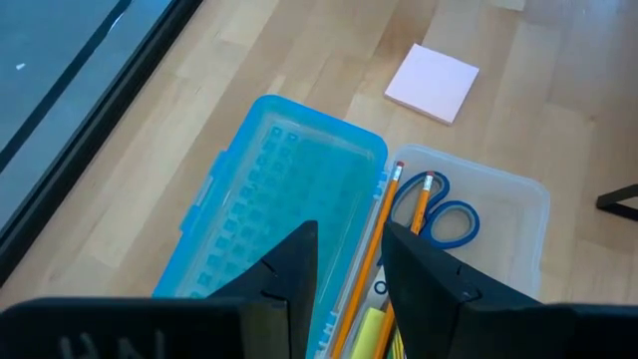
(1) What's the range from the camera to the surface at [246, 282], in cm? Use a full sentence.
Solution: The surface at [246, 282] sits 6.6 cm from the camera.
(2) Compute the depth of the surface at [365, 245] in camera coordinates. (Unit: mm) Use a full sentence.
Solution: The surface at [365, 245] appears at a camera distance of 283 mm.
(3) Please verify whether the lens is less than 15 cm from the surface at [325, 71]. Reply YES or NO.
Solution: NO
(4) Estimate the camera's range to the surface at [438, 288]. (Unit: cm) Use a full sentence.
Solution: The camera sees the surface at [438, 288] at a depth of 6.5 cm.
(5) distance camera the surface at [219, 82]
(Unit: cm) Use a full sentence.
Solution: The surface at [219, 82] has a depth from the camera of 37.5 cm.
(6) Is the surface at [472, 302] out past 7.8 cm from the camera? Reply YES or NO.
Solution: NO
